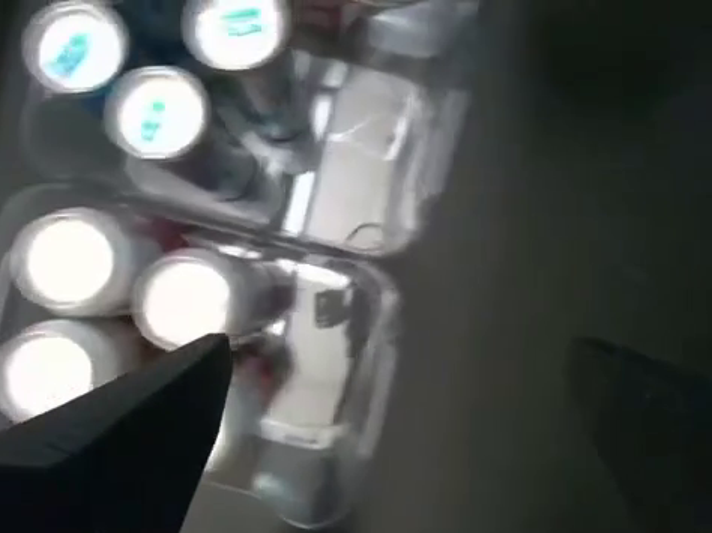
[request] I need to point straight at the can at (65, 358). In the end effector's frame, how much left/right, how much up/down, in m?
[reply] Left by 0.179 m, down by 0.082 m.
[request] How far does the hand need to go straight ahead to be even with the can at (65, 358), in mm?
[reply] 145 mm.
